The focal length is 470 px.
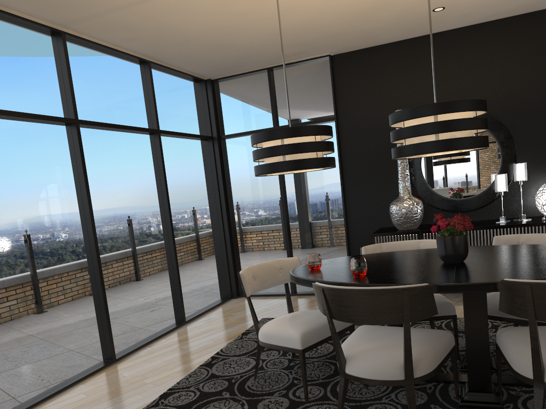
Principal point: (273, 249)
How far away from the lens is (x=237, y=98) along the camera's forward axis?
18.8 ft

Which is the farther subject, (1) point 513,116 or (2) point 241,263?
(2) point 241,263

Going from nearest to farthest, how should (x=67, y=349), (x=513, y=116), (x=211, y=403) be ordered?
(x=211, y=403)
(x=67, y=349)
(x=513, y=116)

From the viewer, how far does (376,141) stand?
522 cm

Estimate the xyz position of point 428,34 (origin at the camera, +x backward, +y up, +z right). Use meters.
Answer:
(-4.87, 2.22, 1.61)

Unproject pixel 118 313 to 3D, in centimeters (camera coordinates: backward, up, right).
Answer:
(-418, -57, -137)

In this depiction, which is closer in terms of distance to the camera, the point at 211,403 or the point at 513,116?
the point at 211,403

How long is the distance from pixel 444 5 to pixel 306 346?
3229 mm

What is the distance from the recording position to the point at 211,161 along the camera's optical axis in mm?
5827

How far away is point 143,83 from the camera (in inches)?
184

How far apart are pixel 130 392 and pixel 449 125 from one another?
8.91ft

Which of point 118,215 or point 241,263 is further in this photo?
point 241,263

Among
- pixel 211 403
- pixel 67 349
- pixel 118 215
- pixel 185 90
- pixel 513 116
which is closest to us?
pixel 211 403

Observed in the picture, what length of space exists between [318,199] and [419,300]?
3453mm

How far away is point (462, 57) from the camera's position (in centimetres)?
478

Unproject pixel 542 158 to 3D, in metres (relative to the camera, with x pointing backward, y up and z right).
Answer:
(-4.67, 0.90, 2.67)

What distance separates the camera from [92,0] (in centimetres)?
323

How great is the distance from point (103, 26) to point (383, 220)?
133 inches

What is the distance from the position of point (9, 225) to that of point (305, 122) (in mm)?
3342

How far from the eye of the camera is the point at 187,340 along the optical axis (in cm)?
446

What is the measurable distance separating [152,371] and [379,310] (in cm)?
218

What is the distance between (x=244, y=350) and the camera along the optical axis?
3.95 metres

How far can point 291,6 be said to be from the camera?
3719 millimetres
